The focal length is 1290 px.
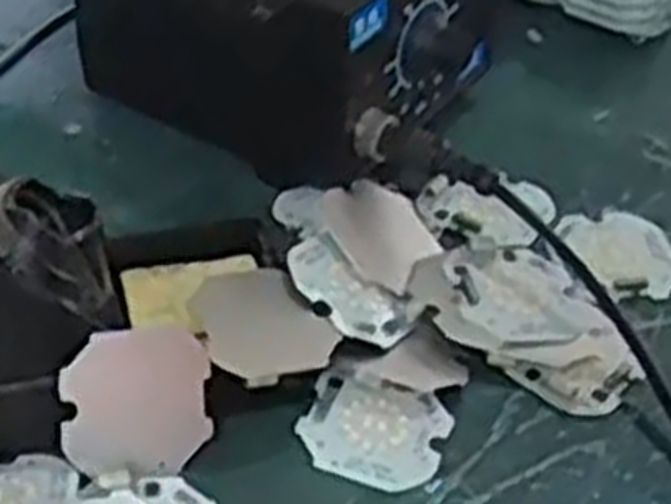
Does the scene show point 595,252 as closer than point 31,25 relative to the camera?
Yes

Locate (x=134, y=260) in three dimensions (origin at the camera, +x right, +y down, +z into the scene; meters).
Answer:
(-0.073, 0.003, 0.467)

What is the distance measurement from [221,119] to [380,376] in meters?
0.141

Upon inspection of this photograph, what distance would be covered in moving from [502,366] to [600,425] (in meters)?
0.038

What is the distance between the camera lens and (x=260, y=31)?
487mm

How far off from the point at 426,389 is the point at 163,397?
9.1cm

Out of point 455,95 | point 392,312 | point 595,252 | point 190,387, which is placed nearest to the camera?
point 190,387

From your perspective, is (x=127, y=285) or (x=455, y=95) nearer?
(x=127, y=285)

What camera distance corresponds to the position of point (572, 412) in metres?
0.446

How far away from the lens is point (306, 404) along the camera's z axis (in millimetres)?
438

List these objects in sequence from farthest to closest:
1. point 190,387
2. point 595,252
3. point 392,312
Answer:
point 595,252
point 392,312
point 190,387

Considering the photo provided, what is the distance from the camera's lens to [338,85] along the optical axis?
1.572 ft

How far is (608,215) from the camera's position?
1.694 ft

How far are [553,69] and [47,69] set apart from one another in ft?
0.744

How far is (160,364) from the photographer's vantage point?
1.342ft

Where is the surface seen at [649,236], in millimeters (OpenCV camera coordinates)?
(121, -6, 511)

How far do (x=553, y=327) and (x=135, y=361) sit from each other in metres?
0.151

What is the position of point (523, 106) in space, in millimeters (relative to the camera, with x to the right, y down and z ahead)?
(83, -64, 575)

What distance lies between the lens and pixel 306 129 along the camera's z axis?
1.650ft

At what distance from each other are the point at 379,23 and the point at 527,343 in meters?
0.128

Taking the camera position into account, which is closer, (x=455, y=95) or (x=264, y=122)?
(x=264, y=122)

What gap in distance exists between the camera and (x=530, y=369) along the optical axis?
45.3 centimetres

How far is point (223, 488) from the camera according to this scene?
411mm
